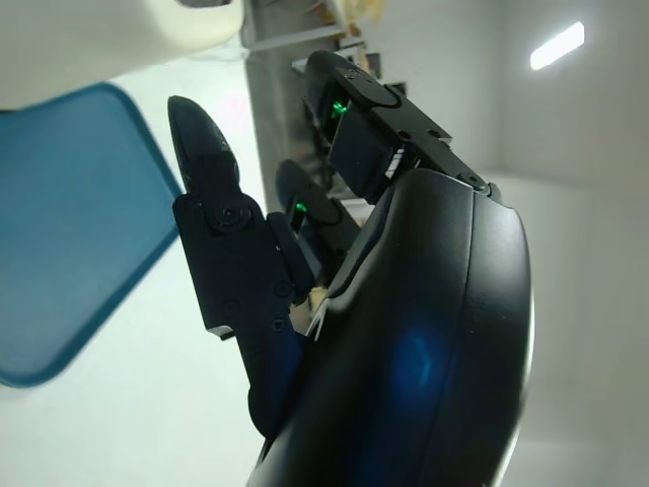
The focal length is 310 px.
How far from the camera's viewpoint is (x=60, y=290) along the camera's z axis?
23.6 cm

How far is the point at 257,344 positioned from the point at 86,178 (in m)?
0.275

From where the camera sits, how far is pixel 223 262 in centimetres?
7.6

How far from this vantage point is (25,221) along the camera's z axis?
0.706 ft

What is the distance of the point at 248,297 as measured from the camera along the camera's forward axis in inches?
2.91

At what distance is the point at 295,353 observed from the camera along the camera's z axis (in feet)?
0.230

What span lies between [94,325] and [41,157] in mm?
141

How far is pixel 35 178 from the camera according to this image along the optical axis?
0.223 meters

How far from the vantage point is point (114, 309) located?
280mm

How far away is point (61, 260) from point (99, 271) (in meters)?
0.035

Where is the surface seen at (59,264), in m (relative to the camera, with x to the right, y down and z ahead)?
(-0.200, 0.019, 0.236)

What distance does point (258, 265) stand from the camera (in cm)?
7.7

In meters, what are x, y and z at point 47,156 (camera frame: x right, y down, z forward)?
(-0.206, -0.063, 0.230)

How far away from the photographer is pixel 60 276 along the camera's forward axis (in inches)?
9.31

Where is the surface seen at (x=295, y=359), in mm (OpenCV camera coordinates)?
(-5, 27, 70)
